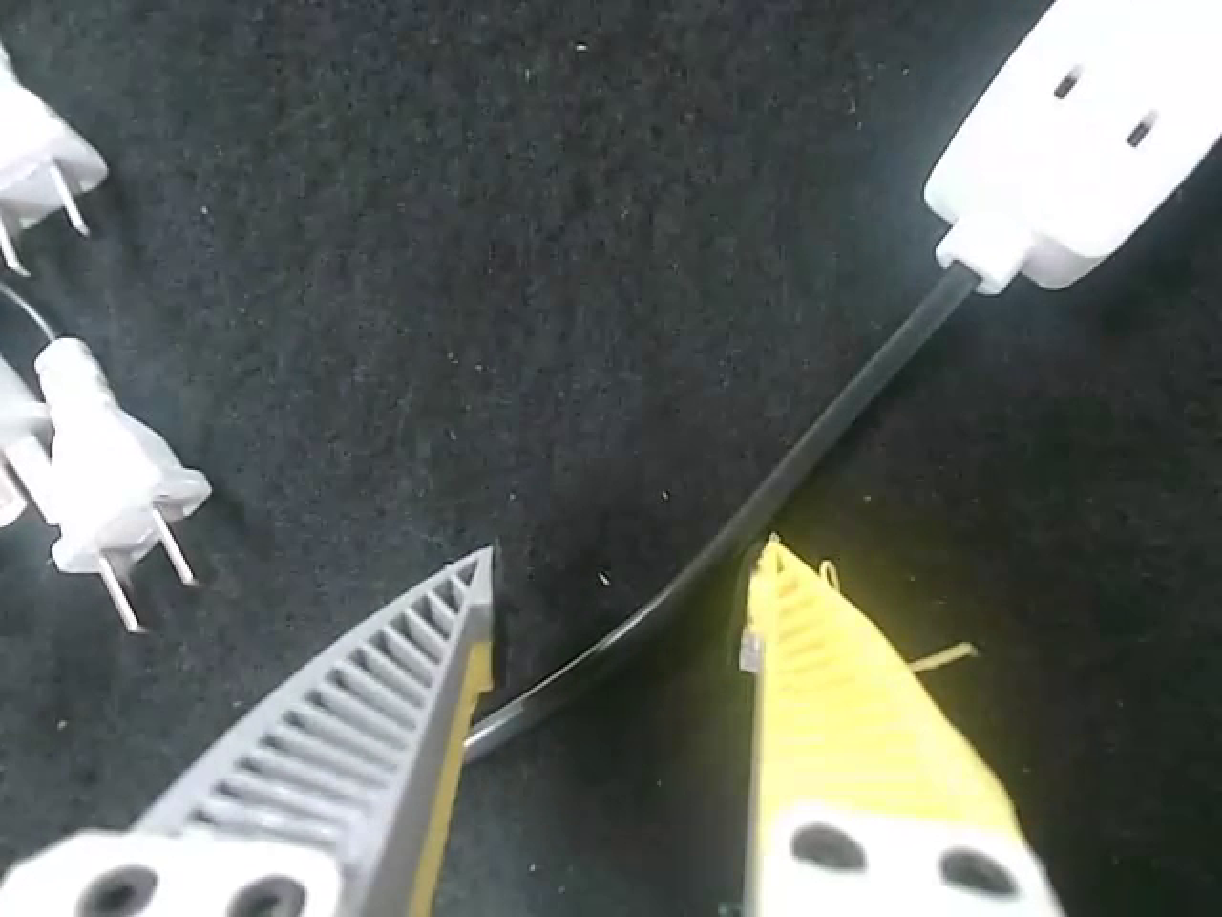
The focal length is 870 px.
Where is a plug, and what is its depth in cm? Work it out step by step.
Pixel: (1100, 113)
Endpoints: (1000, 69), (1163, 200)
Size in pixels = sqrt((1163 - 1000)^2 + (200 - 69)^2) = 209 px
Actual size ≈ 2.9 cm
Distance = focal length * actual size / size in pixels = 870 * 2.9 / 209 = 12.1 cm
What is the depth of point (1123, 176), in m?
0.121
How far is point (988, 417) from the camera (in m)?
0.136
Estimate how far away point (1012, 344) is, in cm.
13.7
